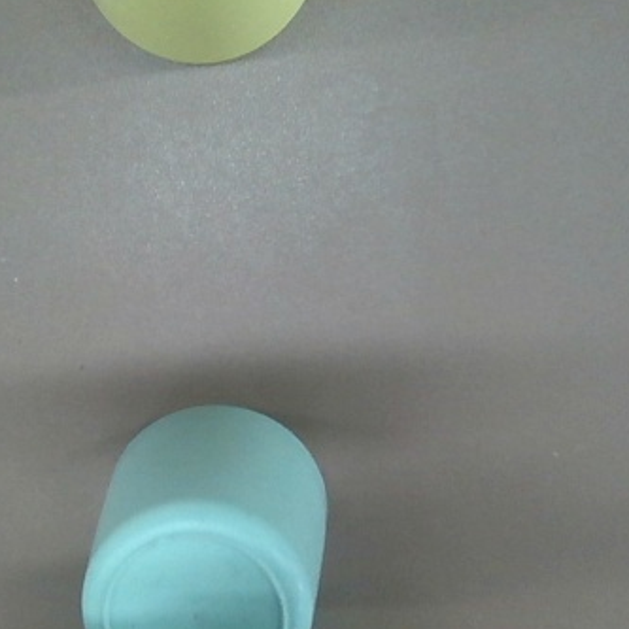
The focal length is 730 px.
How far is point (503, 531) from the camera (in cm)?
25.5
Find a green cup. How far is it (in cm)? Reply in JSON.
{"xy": [197, 12], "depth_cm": 19.7}
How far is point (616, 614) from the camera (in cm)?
26.1
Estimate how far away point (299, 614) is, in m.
0.174
